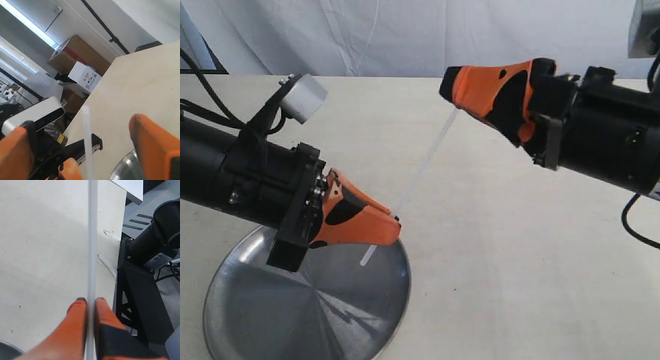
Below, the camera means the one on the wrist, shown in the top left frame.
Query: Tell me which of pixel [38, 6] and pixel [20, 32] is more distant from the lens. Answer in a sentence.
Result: Pixel [20, 32] is further away.
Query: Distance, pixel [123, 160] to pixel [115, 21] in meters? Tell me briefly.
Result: Close to 1.39 m.
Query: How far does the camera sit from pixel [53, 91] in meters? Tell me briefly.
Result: Roughly 2.12 m from the viewpoint.
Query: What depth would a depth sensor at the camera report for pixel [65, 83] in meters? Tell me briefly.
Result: Estimated at 2.14 m.
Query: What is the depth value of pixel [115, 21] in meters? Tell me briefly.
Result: Roughly 1.63 m.
